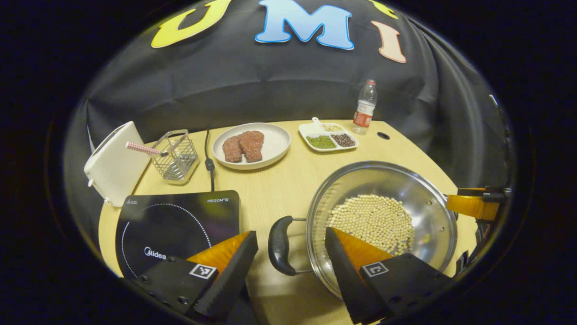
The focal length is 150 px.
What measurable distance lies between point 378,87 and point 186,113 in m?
0.78

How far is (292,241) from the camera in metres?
0.20

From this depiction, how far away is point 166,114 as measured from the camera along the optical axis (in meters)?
0.41

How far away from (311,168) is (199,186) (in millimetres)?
263

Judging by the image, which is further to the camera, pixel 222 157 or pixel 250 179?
pixel 222 157

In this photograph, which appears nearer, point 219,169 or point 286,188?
point 286,188

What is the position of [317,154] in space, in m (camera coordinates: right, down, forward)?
(0.075, -0.022, 0.385)

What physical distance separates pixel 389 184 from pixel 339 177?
129 millimetres

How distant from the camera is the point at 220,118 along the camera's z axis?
0.50 m

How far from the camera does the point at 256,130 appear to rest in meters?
0.43

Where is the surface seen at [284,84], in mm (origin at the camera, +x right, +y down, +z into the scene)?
(-15, -306, 458)

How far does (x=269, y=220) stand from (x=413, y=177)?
28.9 centimetres

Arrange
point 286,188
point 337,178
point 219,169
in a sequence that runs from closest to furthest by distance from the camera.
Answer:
1. point 337,178
2. point 286,188
3. point 219,169

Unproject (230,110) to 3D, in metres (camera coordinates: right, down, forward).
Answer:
(-0.212, -0.215, 0.489)

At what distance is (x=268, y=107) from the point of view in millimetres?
513

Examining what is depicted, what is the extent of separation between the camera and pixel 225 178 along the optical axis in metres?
0.31

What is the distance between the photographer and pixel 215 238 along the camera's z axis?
0.16m

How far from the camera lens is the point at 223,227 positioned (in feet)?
0.57

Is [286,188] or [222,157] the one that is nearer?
[286,188]

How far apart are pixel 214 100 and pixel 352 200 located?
540 millimetres

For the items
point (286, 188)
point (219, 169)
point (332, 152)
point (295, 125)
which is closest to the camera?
point (286, 188)

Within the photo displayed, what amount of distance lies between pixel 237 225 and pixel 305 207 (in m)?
0.13

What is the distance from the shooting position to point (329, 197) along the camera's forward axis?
0.22 m
